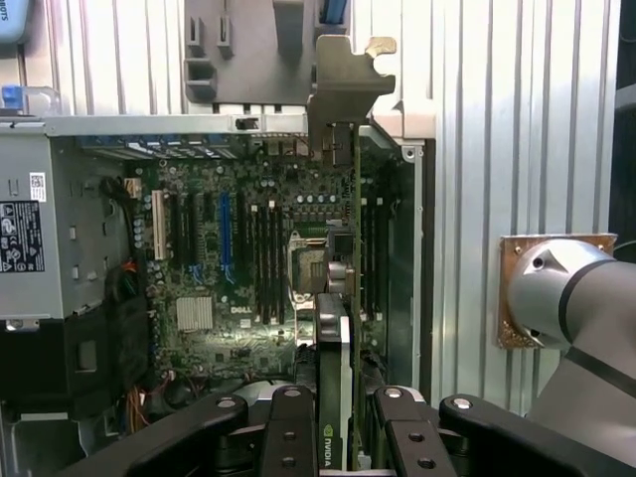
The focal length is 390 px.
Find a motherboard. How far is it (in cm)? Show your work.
Pixel: (233, 231)
Opposite edges: (148, 277), (388, 242)
Apparent span = sqrt((388 - 148)^2 + (277 - 242)^2) = 243 px
Actual span: about 31.0 cm
Distance from the camera = focal length * actual span / apparent span = 390 * 31.0 / 243 = 49.8 cm
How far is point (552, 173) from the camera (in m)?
0.529
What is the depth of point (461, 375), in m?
0.555
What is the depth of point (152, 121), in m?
0.338
